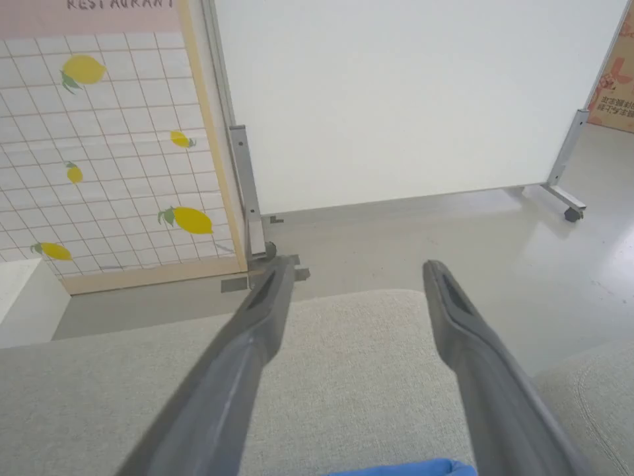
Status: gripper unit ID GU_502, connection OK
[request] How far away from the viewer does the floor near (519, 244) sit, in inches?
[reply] 40 in
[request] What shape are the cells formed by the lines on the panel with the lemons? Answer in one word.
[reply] Square
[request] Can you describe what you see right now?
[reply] I see my two grey gripper fingers over a light grey fabric surface with a bit of blue material at the bottom, and beyond it a wheeled white board and a panel decorated with lemons on a grey floor.
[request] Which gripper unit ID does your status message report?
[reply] It reports GU_502.
